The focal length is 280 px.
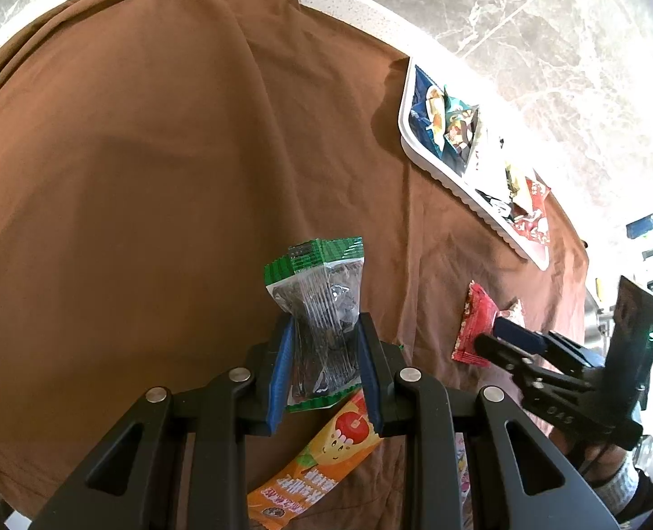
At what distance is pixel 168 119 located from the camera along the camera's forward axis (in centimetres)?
14.6

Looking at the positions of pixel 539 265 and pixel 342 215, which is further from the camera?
pixel 539 265

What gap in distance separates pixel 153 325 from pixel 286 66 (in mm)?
230

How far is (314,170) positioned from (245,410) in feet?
0.54

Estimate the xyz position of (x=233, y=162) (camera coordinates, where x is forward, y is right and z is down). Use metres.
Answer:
(0.163, -0.060, -0.066)

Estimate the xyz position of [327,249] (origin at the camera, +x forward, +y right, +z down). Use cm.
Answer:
(11.3, 0.1, -0.6)

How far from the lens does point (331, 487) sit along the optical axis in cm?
13.1

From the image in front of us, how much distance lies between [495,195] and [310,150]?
0.572 feet

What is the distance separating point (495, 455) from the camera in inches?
1.73

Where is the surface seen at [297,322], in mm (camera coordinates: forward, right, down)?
(111, -12, 23)

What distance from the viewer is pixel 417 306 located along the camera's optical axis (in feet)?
0.67

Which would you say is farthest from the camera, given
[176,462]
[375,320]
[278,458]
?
[375,320]

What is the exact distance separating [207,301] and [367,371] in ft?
0.32

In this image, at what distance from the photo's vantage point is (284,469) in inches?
4.94

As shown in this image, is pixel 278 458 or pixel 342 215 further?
pixel 342 215

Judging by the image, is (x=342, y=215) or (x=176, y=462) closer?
(x=176, y=462)

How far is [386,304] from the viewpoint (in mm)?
191

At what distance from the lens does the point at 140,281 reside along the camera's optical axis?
12.5 centimetres

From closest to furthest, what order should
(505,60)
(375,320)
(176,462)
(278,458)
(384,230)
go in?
(176,462) → (278,458) → (375,320) → (384,230) → (505,60)

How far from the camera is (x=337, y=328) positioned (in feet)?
0.36

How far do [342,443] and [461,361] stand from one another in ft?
0.43

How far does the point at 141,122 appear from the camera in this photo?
0.14 meters

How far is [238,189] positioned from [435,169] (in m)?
0.17
